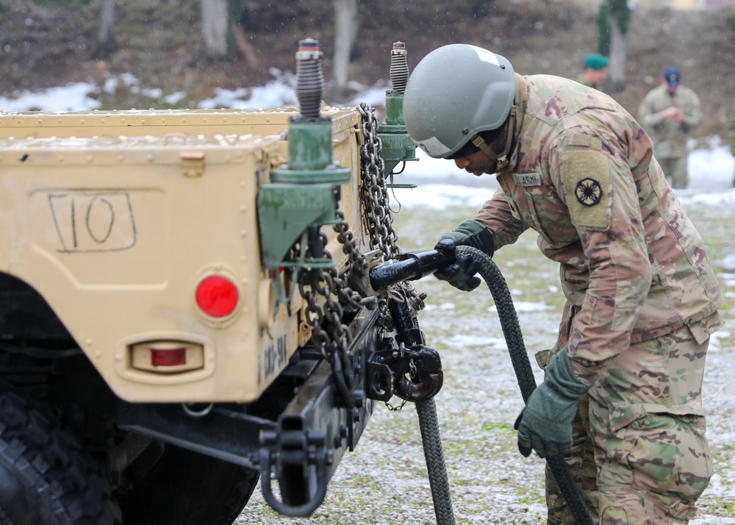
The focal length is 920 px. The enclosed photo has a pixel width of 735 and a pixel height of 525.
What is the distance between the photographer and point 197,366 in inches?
92.6

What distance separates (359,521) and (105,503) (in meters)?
1.71

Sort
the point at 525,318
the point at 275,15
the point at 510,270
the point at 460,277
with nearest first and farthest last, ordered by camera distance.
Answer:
the point at 460,277, the point at 525,318, the point at 510,270, the point at 275,15

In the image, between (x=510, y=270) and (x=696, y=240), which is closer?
(x=696, y=240)

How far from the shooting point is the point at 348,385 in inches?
116

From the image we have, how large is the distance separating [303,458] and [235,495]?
3.77ft

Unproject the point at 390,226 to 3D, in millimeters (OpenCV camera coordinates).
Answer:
(94, -148, 3740)

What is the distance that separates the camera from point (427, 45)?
2939 cm

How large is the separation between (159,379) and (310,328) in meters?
0.69

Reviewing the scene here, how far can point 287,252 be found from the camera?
2.40m

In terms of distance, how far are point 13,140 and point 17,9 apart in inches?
1219

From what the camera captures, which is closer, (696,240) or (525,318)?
(696,240)

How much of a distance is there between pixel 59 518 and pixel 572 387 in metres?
1.62

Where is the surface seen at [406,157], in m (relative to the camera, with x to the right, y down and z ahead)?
(0.17, -0.46, 4.05)

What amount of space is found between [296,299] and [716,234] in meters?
9.32

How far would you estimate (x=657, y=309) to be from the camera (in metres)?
3.21

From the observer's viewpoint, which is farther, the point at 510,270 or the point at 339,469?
the point at 510,270

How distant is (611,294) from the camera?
292 centimetres

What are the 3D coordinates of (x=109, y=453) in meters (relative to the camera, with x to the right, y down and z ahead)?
(-0.82, 0.61, 2.94)

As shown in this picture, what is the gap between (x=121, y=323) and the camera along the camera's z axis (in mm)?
2332

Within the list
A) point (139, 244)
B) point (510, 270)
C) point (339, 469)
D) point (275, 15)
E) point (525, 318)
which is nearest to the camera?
point (139, 244)

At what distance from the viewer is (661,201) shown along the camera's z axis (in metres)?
3.23

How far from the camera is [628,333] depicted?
2984 millimetres
